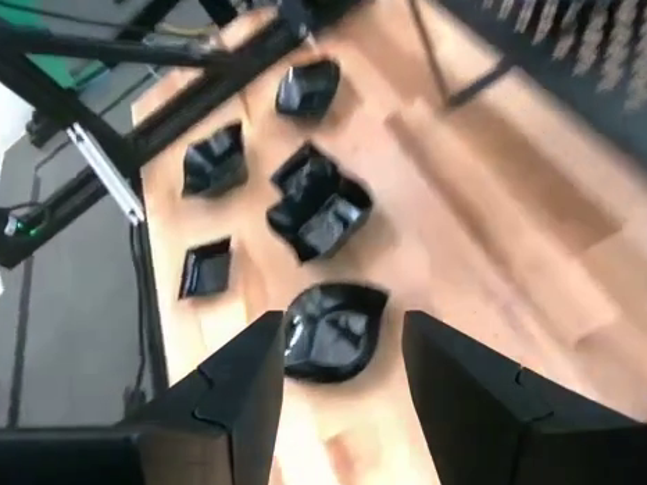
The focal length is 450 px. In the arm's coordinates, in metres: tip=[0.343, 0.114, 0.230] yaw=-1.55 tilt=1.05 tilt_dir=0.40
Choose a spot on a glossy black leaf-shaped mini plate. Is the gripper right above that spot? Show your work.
Glossy black leaf-shaped mini plate: at (331, 325)
Spot straight below the gripper: (530, 458)
Offset right in the picture ≈ -0.116 m
Offset up in the picture ≈ 0.100 m
Picture right, in the arm's axes = (cos(yaw), sin(yaw)) = (cos(-1.55), sin(-1.55)) = (0.021, -1.000)
Picture up, in the arm's axes = (-sin(yaw), cos(yaw)) = (1.000, 0.021)
Move = offset right × picture right + offset up × picture up = -0.116 × (0.021, -1.000) + 0.100 × (1.000, 0.021) = (0.098, 0.118) m
New position = tip + move = (0.343, 0.114) + (0.098, 0.118) = (0.441, 0.232) m
Length of the move = √(0.098² + 0.118²) = 0.153 m
Lined up (within 0.02 m)? 0.153 ≥ 0.02, so no
